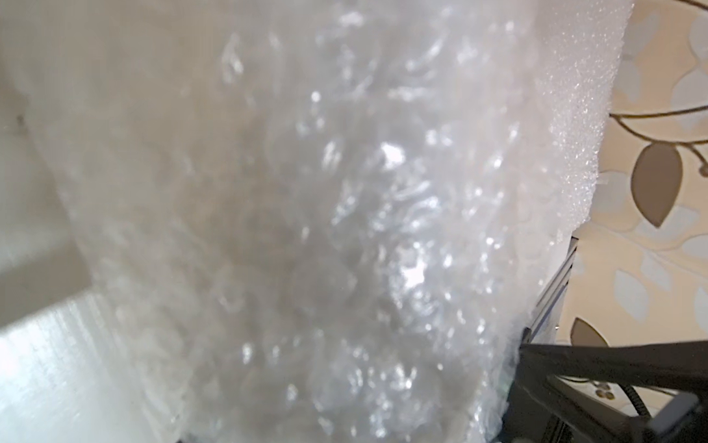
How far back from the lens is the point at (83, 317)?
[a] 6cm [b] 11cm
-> b
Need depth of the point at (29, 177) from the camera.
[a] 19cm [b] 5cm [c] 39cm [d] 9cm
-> d
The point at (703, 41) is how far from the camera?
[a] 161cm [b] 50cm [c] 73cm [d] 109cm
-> b
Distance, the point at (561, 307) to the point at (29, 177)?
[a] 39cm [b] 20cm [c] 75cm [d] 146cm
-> c
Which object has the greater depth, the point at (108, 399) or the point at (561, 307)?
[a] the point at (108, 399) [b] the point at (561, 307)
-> b
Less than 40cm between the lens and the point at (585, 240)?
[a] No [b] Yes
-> a
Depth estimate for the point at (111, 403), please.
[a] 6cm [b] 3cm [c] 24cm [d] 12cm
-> d
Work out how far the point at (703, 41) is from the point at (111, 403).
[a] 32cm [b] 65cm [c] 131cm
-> b
